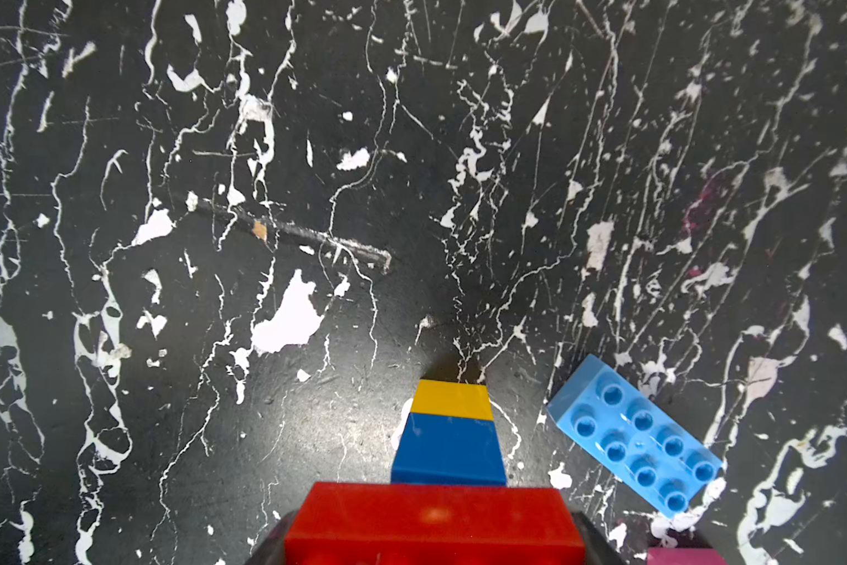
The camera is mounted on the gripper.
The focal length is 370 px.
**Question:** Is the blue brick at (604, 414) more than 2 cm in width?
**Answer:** yes

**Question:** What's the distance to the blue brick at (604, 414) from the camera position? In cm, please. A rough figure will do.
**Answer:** 15 cm

